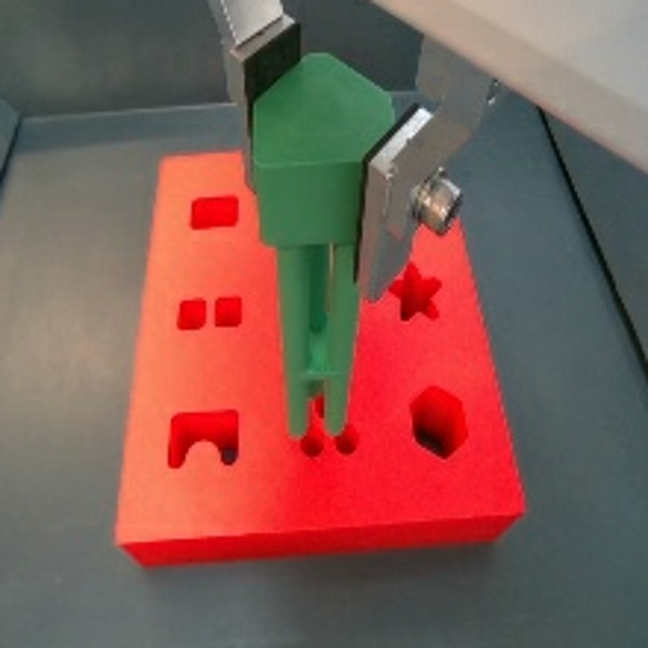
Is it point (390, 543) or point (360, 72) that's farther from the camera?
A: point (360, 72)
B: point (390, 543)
A
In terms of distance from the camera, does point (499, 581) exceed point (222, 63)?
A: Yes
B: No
B
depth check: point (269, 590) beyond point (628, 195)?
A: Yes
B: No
B
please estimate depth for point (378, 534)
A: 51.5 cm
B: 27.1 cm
B
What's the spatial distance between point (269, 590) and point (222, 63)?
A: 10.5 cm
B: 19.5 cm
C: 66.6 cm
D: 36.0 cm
D
